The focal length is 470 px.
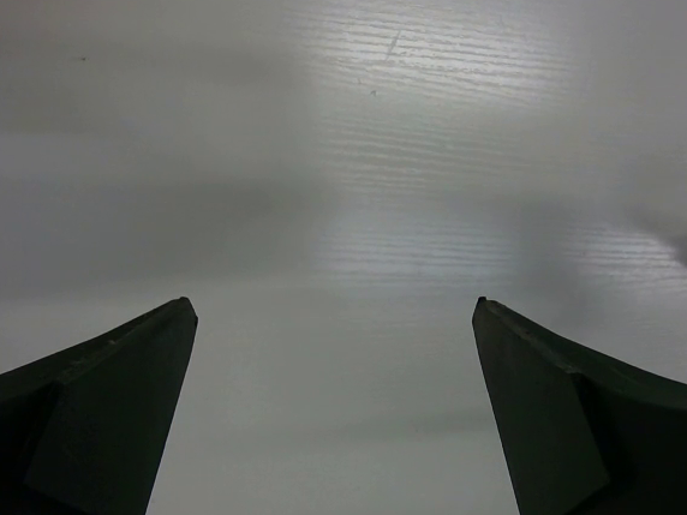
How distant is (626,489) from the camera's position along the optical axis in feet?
0.226

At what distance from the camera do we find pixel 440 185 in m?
0.238

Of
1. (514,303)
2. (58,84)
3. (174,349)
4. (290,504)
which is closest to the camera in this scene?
(174,349)

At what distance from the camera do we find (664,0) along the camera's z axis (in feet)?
0.719

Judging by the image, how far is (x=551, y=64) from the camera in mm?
222

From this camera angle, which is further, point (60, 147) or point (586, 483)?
point (60, 147)

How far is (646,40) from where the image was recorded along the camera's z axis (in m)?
0.226

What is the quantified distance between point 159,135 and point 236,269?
7.2 centimetres

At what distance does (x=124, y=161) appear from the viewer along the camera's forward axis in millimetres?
202

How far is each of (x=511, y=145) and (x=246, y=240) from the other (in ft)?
0.463

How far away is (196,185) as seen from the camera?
0.699 feet

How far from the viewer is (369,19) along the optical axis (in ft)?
0.645

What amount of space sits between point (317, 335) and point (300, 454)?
0.093 metres

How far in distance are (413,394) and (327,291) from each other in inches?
3.95

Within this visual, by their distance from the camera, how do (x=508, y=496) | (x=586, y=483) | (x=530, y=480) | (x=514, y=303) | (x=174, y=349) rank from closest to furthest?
(x=586, y=483) < (x=530, y=480) < (x=174, y=349) < (x=514, y=303) < (x=508, y=496)

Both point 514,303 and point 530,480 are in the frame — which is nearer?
point 530,480

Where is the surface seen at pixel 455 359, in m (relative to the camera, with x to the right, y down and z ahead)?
(0.071, 0.064, 0.295)

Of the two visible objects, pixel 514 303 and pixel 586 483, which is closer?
pixel 586 483

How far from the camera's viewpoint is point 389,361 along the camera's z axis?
28.4 cm

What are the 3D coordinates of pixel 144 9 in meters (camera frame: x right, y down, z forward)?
(-0.076, -0.095, 0.179)

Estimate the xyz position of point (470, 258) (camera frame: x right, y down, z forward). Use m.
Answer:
(0.071, 0.001, 0.263)

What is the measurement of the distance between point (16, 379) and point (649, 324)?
0.359 m

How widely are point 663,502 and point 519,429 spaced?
4.9cm
